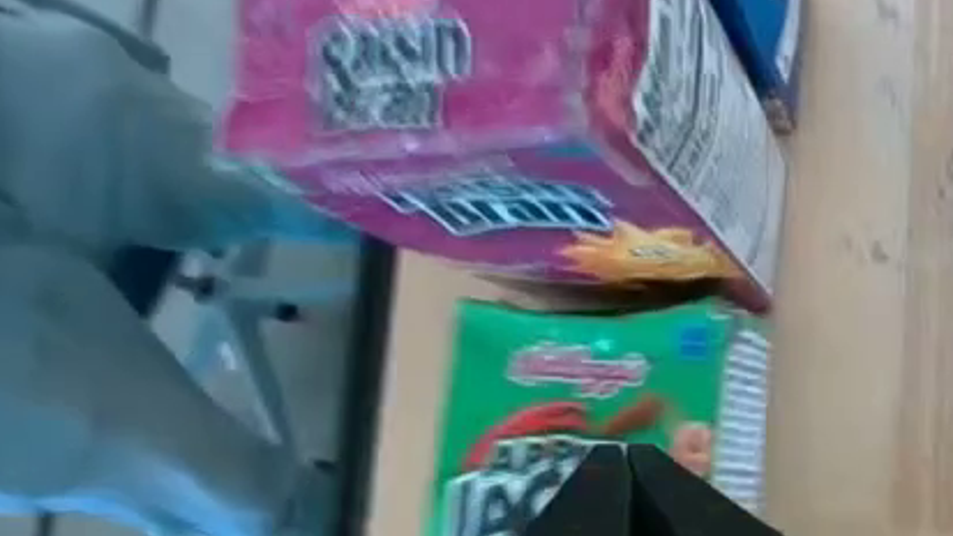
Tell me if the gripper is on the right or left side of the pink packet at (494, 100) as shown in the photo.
Right.
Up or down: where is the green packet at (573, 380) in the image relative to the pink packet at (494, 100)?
Down.
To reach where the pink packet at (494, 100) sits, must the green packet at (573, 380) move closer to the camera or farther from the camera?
Closer.
